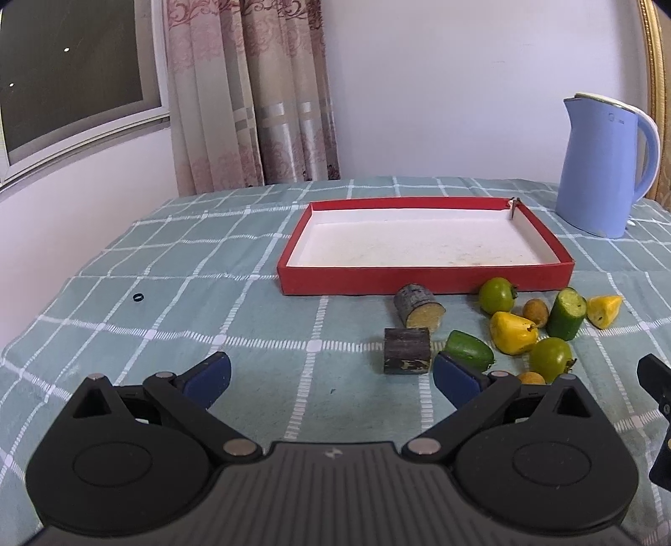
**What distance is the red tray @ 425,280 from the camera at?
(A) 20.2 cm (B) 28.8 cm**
B

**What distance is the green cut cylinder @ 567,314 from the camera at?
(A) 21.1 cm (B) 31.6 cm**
A

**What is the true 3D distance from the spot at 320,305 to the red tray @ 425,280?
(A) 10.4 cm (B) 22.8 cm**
A

